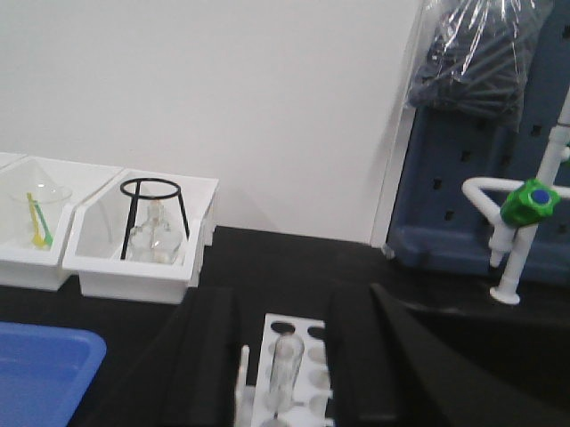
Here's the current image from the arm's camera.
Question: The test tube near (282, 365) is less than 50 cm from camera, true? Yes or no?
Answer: Yes

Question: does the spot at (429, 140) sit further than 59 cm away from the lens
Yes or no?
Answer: Yes

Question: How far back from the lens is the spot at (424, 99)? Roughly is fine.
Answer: That's 66 cm.

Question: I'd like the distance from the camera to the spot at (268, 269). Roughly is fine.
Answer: Somewhere near 70 cm.

